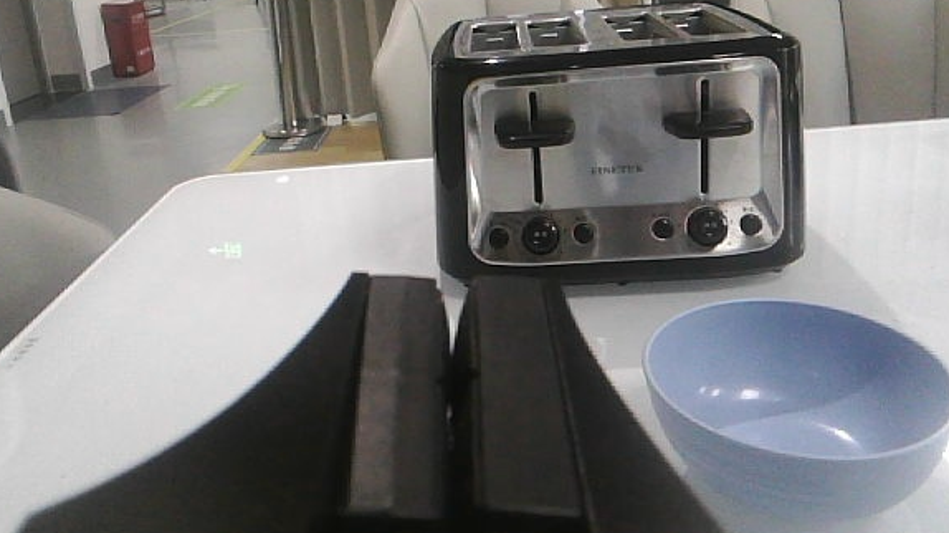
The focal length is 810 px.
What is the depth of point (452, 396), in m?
0.101
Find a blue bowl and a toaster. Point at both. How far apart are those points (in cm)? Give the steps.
Blue bowl: pixel (802, 409), depth ≈ 42.2 cm
Toaster: pixel (617, 144), depth ≈ 55.9 cm
Difference in the image plane ≈ 15.3 cm
Depth difference = 55.9 − 42.2 = 13.7 cm
Distance = √(difference in the image plane² + depth difference²) = √(15.3² + 13.7²) = 20.5 cm
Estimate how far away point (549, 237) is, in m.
0.570
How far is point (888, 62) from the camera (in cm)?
135.6
